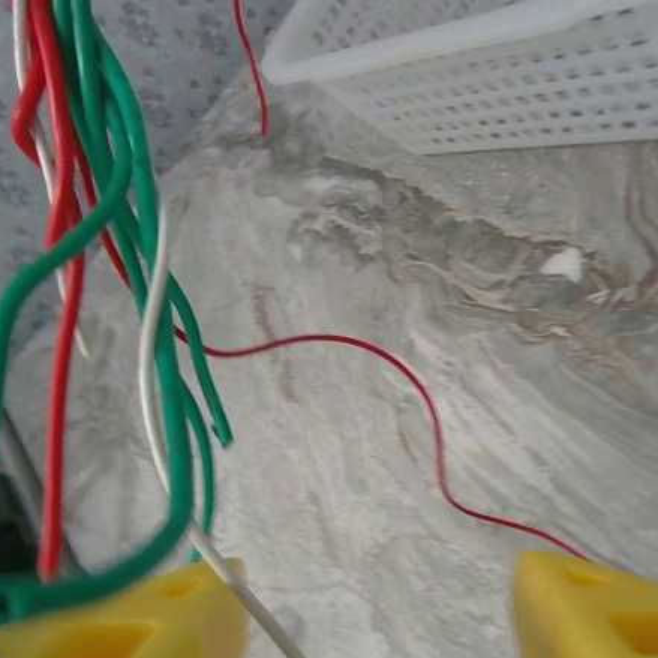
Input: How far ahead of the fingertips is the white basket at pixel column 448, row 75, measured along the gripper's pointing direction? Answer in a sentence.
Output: In the pointing direction, the distance still to close between the jaws and the white basket at pixel column 448, row 75 is 23.1 centimetres.
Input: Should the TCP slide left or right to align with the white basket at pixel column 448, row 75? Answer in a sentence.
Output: Compared with the jaws, the white basket at pixel column 448, row 75 is off to the right.
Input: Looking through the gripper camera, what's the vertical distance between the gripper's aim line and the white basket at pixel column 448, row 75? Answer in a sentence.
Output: Measured in the wrist cam image, the white basket at pixel column 448, row 75's vertical distance from the end effector's aim line is 7.6 centimetres up.
